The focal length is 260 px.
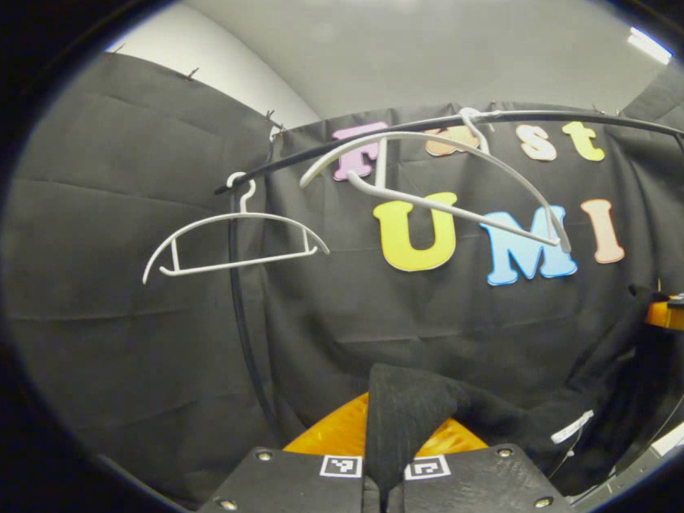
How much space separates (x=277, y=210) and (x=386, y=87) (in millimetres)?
2002

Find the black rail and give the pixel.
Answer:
(514,118)

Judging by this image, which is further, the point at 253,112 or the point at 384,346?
the point at 253,112

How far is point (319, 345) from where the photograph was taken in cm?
88.6

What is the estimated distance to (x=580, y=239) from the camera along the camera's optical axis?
583mm

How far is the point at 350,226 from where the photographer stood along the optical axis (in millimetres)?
966

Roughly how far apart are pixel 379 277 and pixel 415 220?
260mm

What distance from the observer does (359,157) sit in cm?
106.3

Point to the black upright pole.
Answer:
(240,314)

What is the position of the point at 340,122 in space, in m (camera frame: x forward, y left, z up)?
(1.146, 0.033, 0.756)

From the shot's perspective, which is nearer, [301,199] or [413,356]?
[413,356]

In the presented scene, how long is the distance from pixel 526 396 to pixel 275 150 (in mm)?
1651

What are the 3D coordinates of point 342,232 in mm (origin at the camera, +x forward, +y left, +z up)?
(976, 1, 102)

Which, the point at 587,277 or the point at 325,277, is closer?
the point at 587,277

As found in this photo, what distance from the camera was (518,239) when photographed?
692 mm

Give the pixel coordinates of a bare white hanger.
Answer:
[432, 184]

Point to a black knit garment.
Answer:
(514, 420)

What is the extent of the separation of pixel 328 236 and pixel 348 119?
701mm

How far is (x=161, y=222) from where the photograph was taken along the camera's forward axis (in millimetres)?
701

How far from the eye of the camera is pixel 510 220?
0.724 meters

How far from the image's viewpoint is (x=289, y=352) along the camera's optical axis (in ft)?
3.023
